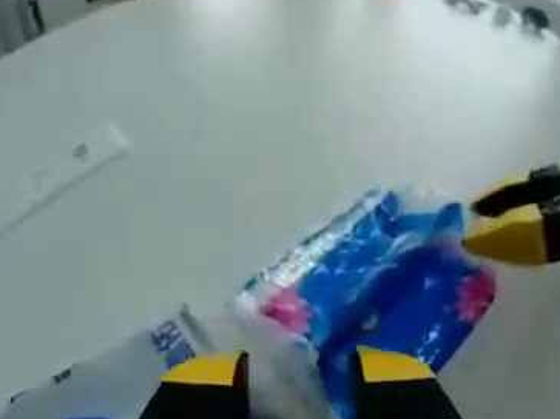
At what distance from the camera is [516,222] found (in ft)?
0.425

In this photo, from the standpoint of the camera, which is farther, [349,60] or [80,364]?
[349,60]

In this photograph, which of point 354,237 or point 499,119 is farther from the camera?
point 499,119

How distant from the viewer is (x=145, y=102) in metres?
0.305

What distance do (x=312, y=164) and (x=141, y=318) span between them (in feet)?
0.538

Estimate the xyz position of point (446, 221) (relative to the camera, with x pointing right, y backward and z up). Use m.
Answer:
(0.099, -0.179, -0.007)

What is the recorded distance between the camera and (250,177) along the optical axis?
0.239 metres

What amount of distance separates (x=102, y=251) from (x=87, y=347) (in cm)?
6.6

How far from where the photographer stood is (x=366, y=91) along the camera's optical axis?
326mm

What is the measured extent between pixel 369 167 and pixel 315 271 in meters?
0.106

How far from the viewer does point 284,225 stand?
213 mm

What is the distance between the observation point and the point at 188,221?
21.3 cm

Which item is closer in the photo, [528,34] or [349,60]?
[349,60]

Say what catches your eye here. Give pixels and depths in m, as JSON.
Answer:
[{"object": "white-and-blue bag", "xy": [104, 404], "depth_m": 0.124}, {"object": "blue pack", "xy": [381, 281], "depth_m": 0.155}]

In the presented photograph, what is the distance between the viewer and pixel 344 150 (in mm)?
262

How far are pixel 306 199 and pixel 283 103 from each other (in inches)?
4.76

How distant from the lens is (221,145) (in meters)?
0.262

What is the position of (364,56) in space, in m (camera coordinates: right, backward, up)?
(0.110, -0.389, 0.202)
